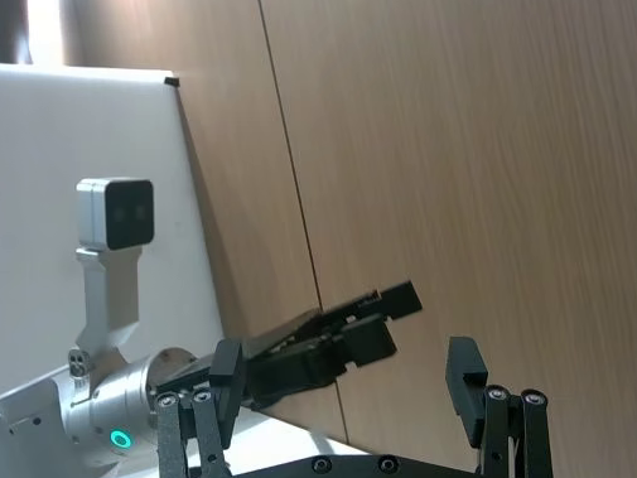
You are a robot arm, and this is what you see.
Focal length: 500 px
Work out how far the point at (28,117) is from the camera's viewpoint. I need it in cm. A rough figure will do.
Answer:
I'd estimate 80 cm.
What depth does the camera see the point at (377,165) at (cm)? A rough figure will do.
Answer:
57 cm.
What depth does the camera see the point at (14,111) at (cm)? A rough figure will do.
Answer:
It's roughly 79 cm from the lens.
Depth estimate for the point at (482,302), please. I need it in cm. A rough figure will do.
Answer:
Maybe 49 cm.
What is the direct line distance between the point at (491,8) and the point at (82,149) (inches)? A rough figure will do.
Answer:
approx 28 in
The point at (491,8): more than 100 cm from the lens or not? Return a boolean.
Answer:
False
